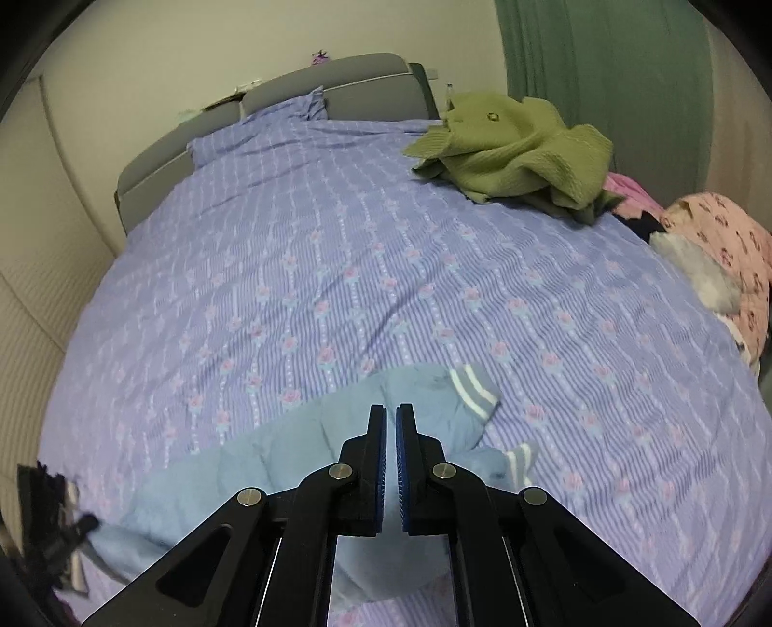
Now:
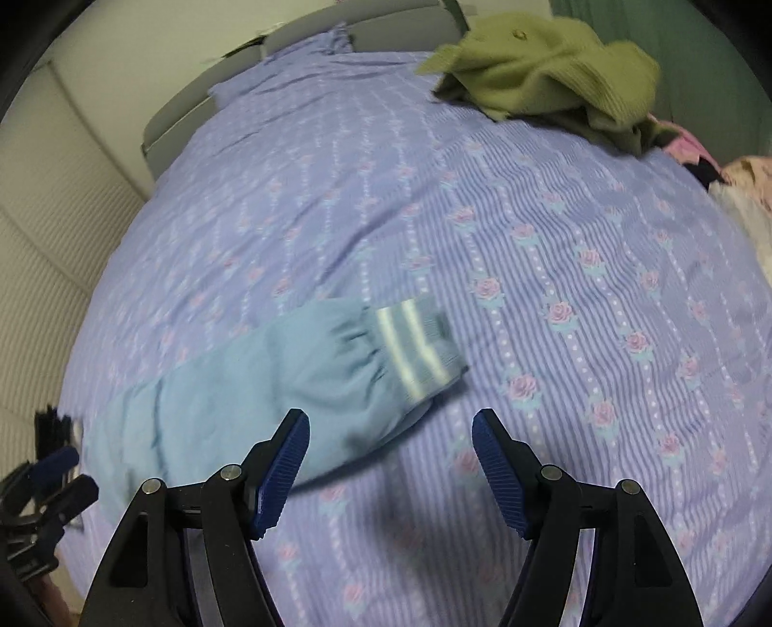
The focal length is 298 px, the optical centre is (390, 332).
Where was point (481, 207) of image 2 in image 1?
[483, 286]
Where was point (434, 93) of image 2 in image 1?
[415, 170]
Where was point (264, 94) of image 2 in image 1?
[246, 156]
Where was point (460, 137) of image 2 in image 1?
[452, 221]
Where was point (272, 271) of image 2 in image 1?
[311, 340]
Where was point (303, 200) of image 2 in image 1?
[324, 276]
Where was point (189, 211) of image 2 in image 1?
[187, 272]
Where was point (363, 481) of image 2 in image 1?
hidden
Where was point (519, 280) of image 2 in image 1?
[520, 341]
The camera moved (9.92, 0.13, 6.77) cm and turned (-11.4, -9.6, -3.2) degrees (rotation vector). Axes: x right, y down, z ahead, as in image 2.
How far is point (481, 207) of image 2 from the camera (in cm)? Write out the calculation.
In image 1: (483, 286)
Lens distortion: too large to triangulate
Depth ≈ 27.4 cm
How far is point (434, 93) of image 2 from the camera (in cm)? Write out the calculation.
In image 1: (415, 170)
Lens distortion: too large to triangulate
Depth ≈ 50.3 cm
